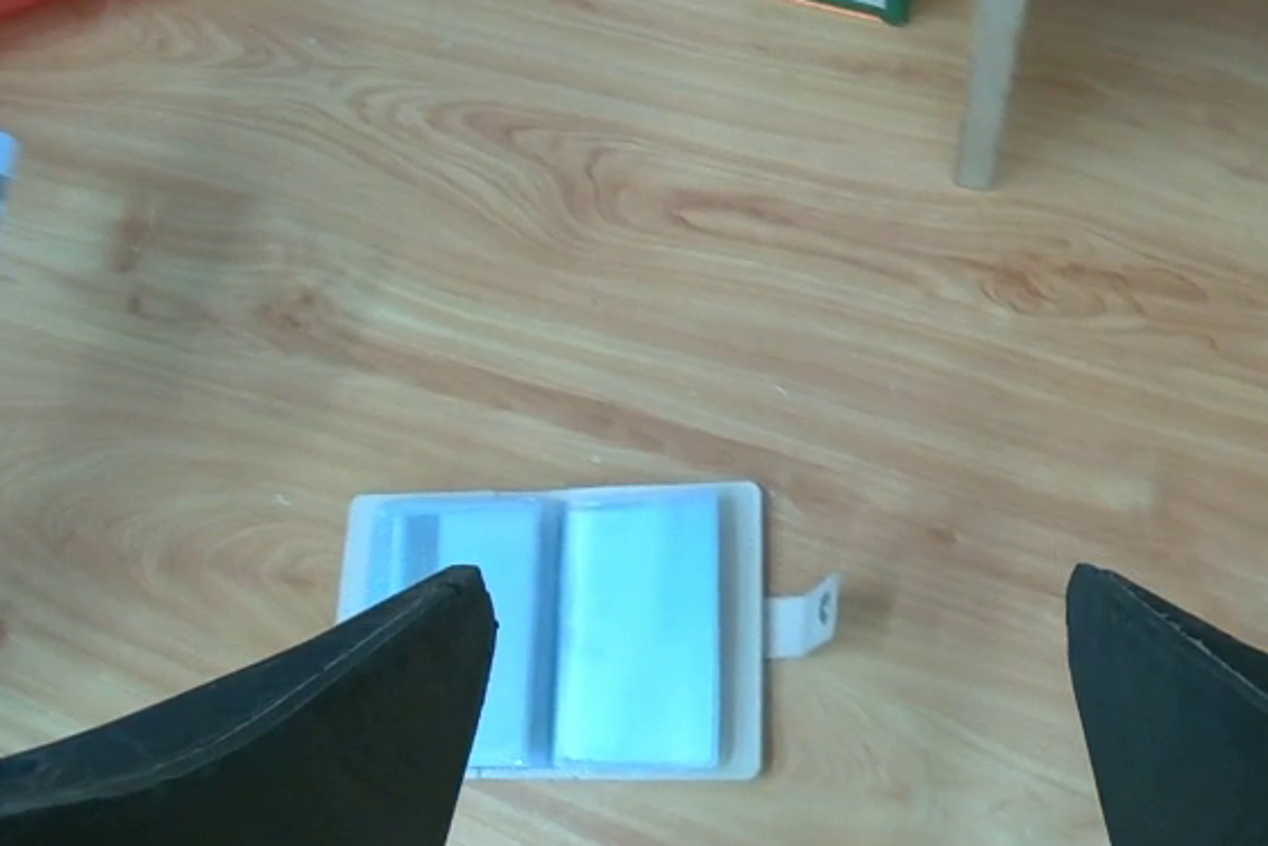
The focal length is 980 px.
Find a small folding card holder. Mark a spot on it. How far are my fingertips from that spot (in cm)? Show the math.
Where the fingertips would meet: pixel (738, 596), depth ≈ 14.9 cm
Small folding card holder: pixel (622, 568), depth ≈ 34.7 cm
Ahead = object depth − fingertip depth = 34.7 − 14.9 = 19.8 cm
Right of the fingertips ≈ -4.9 cm
Down from the fingertips ≈ 1.4 cm
Total distance = √(ahead² + right² + down²) = √(19.8² + (-4.9)² + 1.4²) = 20.4 cm
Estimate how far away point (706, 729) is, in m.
0.326
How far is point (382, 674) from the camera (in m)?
0.109
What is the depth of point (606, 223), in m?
0.395
